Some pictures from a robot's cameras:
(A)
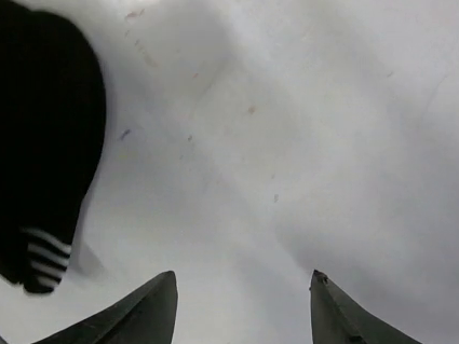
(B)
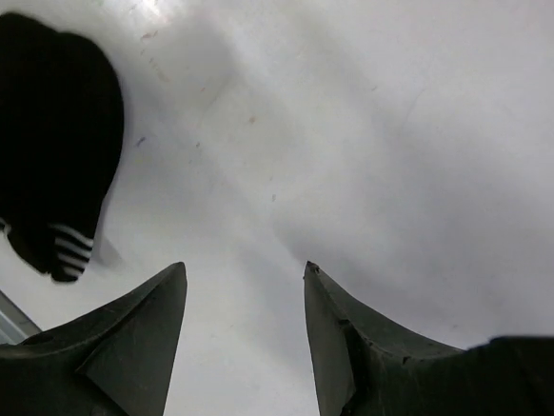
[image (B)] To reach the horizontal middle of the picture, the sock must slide right.
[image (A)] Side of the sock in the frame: left.
